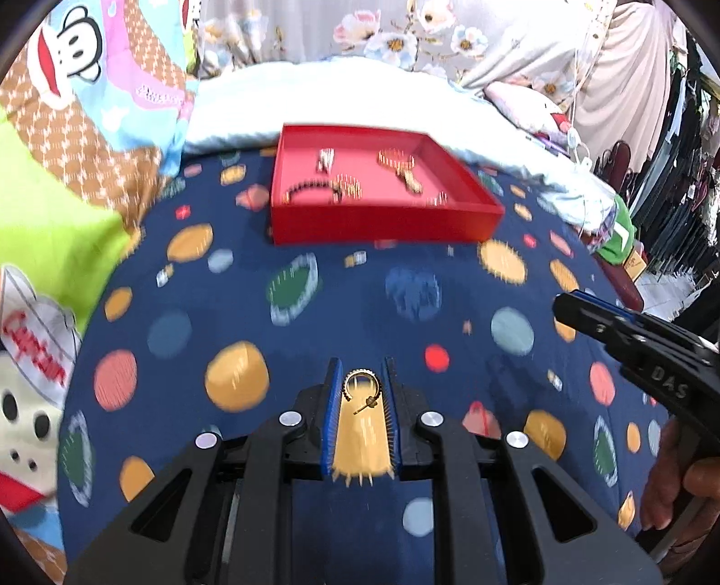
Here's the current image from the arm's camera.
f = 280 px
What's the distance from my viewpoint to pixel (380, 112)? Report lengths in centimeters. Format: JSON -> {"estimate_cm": 50.0}
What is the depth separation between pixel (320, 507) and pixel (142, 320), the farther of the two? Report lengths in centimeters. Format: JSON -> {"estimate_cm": 5.4}
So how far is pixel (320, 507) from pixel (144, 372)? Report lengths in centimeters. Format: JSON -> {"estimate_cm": 15.3}
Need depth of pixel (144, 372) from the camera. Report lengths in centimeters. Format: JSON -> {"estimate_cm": 15.5}
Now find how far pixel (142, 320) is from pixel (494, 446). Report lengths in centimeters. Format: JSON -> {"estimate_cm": 24.9}
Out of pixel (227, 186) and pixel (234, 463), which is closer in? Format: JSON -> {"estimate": "pixel (234, 463)"}
